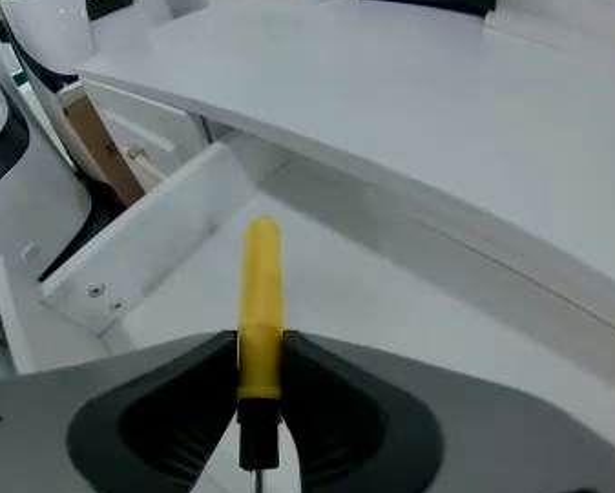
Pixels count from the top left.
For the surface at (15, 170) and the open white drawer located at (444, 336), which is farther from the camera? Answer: The surface at (15, 170) is the more distant one.
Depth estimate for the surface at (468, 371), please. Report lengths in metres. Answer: 0.199 metres or so.
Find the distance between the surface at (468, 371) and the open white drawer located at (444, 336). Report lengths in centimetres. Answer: Around 3.3 centimetres, point to point.
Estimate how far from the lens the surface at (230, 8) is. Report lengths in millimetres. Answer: It's 409 millimetres away.
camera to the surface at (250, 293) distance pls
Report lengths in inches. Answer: Roughly 4.9 inches from the viewpoint.
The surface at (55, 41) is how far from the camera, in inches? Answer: Depth: 17.3 inches.
